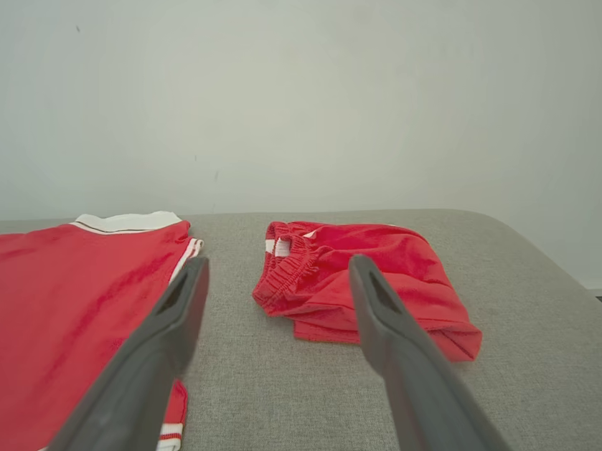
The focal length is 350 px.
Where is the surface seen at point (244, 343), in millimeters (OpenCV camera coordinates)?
(-43, 90, 267)

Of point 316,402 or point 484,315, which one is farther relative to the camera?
point 484,315

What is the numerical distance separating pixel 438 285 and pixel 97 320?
0.909 ft

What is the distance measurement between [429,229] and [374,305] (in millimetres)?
400

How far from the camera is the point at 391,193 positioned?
26.27 inches

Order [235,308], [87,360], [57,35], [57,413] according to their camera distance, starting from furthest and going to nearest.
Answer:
[57,35]
[235,308]
[87,360]
[57,413]

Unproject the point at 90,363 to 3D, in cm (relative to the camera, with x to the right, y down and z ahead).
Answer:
(-14.8, 9.8, 24.1)

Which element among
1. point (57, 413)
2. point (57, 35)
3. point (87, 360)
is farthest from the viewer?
point (57, 35)

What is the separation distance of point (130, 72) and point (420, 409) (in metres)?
0.631

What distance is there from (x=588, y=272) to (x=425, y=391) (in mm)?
961

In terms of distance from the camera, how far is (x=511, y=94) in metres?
0.594

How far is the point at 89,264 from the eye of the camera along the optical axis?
342mm

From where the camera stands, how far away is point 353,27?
1.761 ft

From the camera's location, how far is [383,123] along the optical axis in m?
0.604

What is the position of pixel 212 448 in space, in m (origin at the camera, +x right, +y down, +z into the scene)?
(-0.052, 0.133, 0.206)

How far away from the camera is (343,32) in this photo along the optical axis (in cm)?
54.0

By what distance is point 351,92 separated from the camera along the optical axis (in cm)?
57.8

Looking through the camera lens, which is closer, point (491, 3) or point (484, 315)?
point (484, 315)

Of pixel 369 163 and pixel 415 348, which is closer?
pixel 415 348

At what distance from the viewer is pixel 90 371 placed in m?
0.235

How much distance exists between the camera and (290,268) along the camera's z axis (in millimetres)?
267

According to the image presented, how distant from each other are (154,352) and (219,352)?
0.200m

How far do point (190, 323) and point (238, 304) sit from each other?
0.223 m
